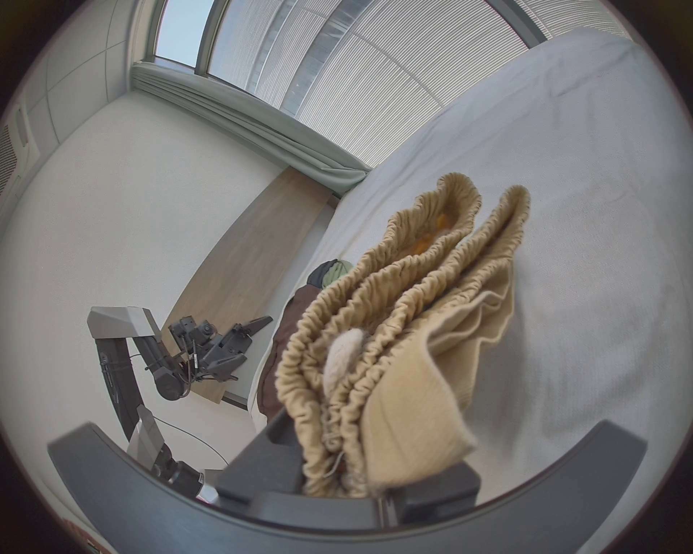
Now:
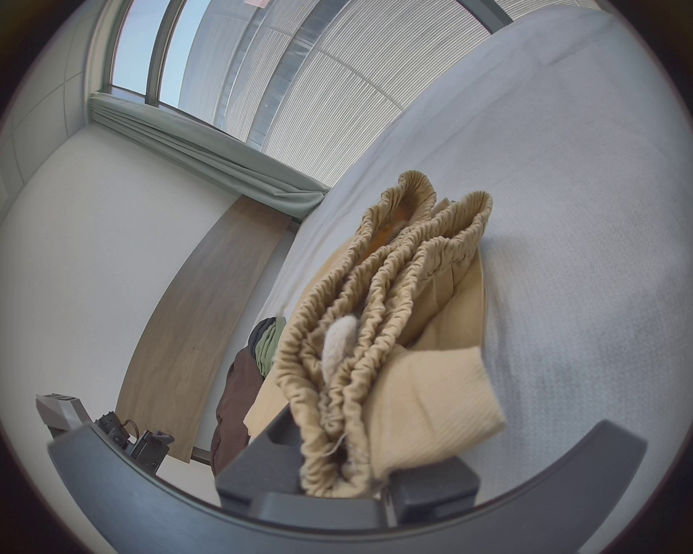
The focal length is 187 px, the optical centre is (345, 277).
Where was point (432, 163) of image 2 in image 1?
[473, 153]
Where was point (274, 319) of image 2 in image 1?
[336, 260]
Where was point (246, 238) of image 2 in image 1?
[292, 205]
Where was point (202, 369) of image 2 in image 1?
[246, 315]
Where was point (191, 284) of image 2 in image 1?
[241, 240]
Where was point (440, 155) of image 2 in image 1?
[479, 150]
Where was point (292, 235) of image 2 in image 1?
[331, 209]
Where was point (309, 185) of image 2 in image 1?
[352, 163]
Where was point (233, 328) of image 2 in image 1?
[277, 281]
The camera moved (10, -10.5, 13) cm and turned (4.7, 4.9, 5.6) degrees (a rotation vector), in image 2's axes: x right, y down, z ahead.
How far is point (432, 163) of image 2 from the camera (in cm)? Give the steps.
In image 1: (473, 153)
Lens distortion: too large to triangulate
Estimated depth ~ 21.3 cm
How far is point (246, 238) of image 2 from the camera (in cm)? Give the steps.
In image 1: (292, 205)
Lens distortion: too large to triangulate
Estimated depth ~ 101.9 cm
